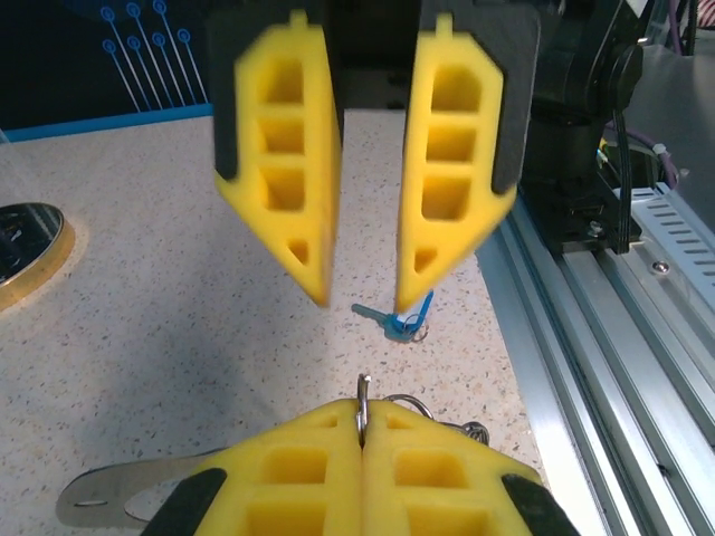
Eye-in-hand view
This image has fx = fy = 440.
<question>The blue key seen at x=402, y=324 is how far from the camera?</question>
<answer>11.7 in</answer>
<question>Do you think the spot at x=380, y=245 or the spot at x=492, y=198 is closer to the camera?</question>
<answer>the spot at x=492, y=198</answer>
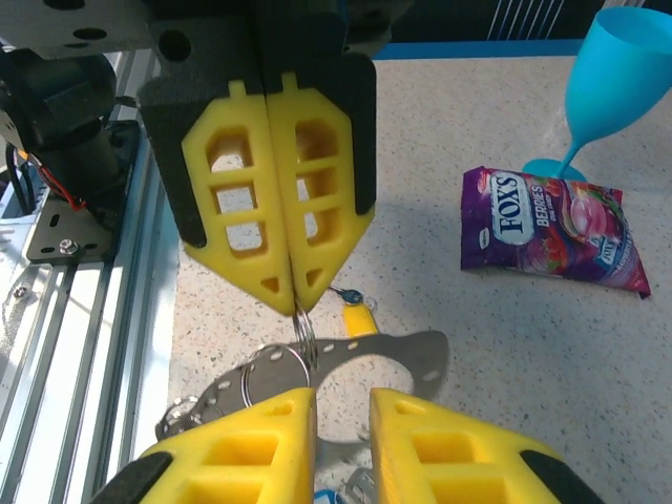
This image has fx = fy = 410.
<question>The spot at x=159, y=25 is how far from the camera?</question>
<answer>3.3 in</answer>
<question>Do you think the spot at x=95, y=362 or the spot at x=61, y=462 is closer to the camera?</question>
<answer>the spot at x=61, y=462</answer>
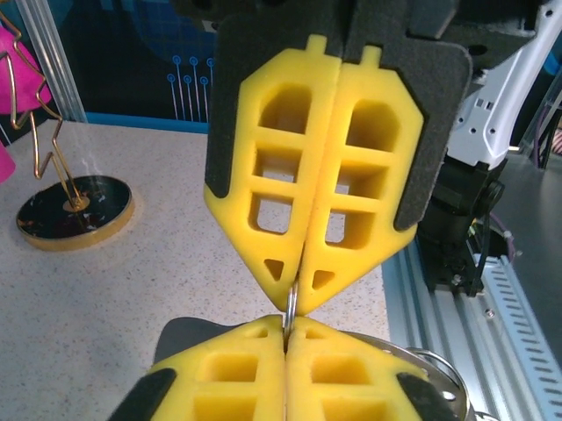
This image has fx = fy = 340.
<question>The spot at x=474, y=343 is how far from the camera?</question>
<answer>14.8 in</answer>
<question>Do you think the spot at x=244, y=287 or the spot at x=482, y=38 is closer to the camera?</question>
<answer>the spot at x=482, y=38</answer>
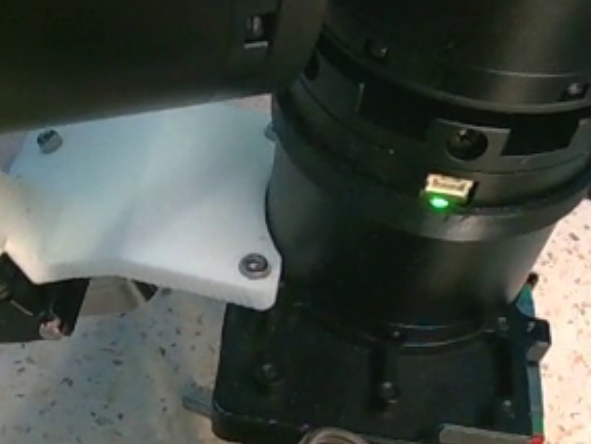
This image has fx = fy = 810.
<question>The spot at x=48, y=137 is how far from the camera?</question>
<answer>7.1 in</answer>
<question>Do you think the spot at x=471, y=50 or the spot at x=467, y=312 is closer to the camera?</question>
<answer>the spot at x=471, y=50</answer>
